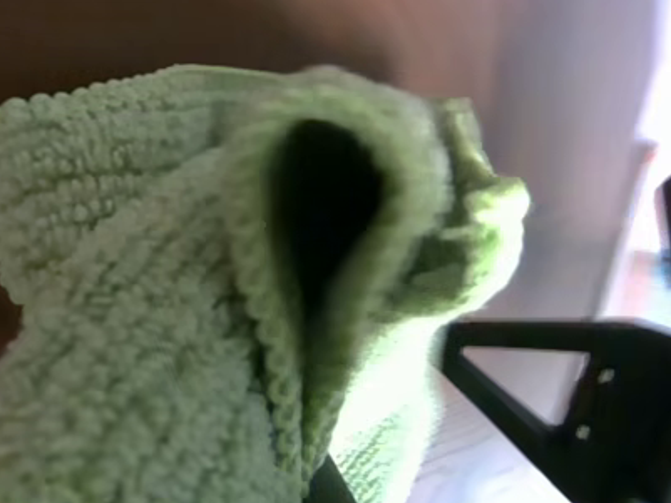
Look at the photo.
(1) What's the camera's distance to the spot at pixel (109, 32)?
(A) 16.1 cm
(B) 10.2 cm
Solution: B
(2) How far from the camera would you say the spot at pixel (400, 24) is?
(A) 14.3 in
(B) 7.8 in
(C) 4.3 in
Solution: B
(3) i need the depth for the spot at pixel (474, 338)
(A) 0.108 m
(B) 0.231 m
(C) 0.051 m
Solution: B
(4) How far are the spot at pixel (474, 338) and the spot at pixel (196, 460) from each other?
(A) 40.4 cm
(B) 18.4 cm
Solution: B
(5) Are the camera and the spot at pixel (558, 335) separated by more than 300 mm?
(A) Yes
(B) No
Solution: B
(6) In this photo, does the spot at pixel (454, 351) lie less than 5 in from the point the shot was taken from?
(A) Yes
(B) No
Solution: B
